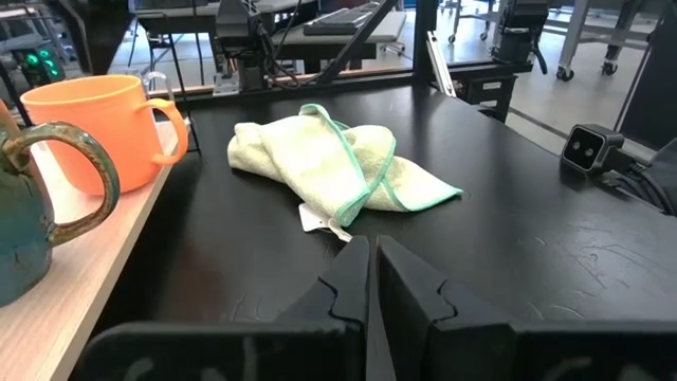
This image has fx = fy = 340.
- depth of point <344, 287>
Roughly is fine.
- 7 cm
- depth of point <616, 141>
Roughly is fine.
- 37 cm
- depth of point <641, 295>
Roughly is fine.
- 25 cm
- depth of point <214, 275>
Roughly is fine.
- 28 cm
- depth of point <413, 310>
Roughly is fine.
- 7 cm
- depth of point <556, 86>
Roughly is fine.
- 326 cm
